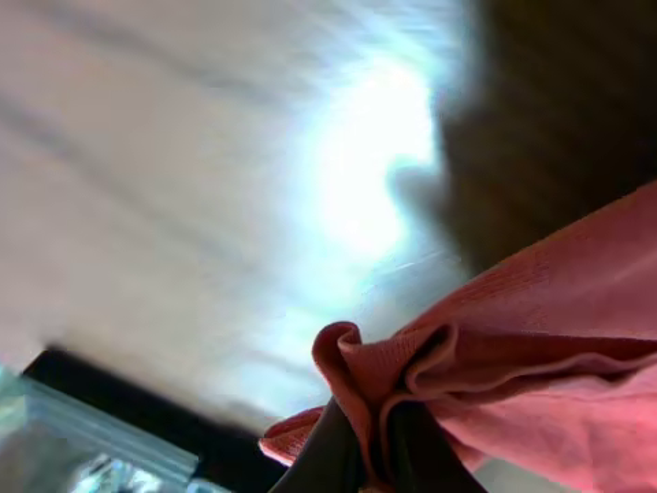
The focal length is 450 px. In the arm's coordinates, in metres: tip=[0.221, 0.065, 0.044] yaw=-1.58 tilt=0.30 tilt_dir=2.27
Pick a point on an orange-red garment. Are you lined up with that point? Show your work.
Orange-red garment: pixel (607, 367)
Spot straight below the gripper: (416, 247)
Gap right in the picture ≈ 0.063 m
Gap up in the picture ≈ -0.026 m
Picture right, in the arm's axes = (cos(yaw), sin(yaw)) = (cos(-1.58), sin(-1.58)) = (-0.009, -1.000)
Picture up, in the arm's axes = (-sin(yaw), cos(yaw)) = (1.000, -0.009)
Move = gap right * picture right + gap up * picture up = 0.063 * (-0.009, -1.000) + (-0.026) * (1.000, -0.009) = (-0.027, -0.063) m
Target = tip + move = (0.221, 0.065) + (-0.027, -0.063) = (0.194, 0.002) m
Distance to move = sqrt((-0.027)^2 + (-0.063)^2) = 0.069 m
Lined up (within 0.02 m)? 0.069 >= 0.02, so no
